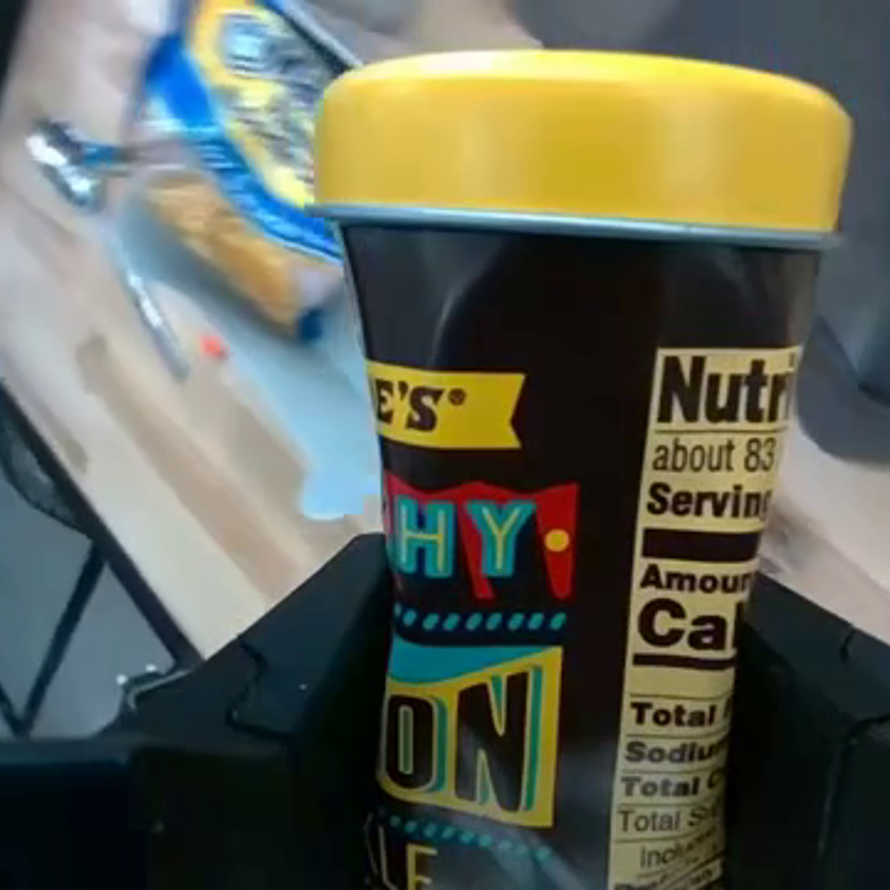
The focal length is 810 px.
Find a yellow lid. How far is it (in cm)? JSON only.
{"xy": [557, 134], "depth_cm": 5.5}
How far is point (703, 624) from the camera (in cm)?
6.8
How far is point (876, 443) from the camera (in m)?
0.27
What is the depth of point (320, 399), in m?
0.37
